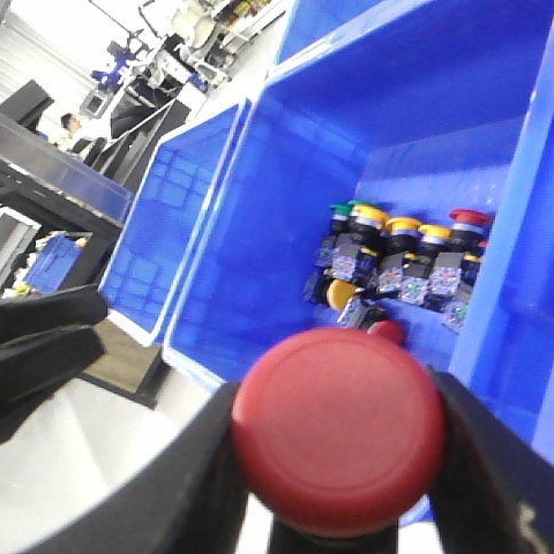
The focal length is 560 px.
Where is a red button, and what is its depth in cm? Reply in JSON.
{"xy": [338, 414], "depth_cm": 8.9}
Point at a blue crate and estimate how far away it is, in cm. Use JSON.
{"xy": [141, 283], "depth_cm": 97.7}
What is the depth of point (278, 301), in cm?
65.5
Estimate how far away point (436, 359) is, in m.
0.463
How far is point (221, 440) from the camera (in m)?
0.090
